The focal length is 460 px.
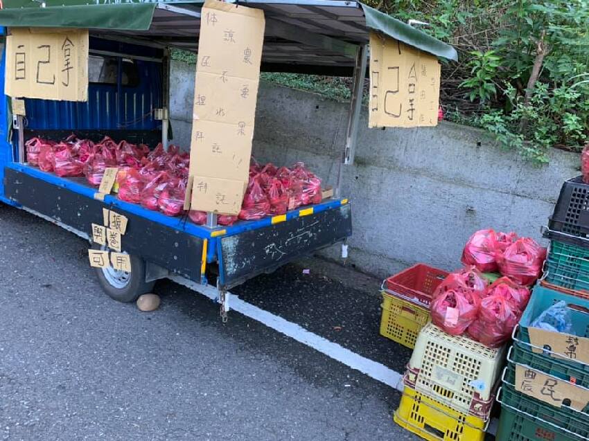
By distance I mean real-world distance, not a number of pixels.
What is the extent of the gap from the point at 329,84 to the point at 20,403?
15.7ft

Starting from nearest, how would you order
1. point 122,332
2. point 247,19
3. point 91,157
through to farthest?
1. point 247,19
2. point 122,332
3. point 91,157

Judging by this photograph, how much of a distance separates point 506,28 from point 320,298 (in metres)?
3.41

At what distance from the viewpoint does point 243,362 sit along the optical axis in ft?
10.8

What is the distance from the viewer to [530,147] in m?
4.07

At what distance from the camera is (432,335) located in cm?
272

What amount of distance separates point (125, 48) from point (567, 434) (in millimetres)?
5358

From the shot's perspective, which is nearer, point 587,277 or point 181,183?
point 587,277

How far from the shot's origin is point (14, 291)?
3955 millimetres

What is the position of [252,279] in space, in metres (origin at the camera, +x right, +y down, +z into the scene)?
(-0.43, 0.60, 4.67)

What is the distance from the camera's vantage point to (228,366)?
10.6 ft

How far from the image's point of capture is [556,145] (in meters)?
4.13

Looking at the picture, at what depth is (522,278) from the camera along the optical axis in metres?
3.15

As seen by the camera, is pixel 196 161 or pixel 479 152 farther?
pixel 479 152

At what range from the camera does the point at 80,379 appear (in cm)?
296

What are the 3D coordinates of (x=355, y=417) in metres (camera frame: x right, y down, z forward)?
(0.38, 1.23, 2.85)

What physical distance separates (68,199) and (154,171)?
77cm

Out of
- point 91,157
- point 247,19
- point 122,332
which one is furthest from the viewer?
point 91,157

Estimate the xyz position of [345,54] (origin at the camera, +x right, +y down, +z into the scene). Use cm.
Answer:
(45, -146, 402)

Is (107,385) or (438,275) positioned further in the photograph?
(438,275)

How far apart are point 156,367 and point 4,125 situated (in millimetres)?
3157

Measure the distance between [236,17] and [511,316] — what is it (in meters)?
2.30

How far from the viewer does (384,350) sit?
3602 millimetres
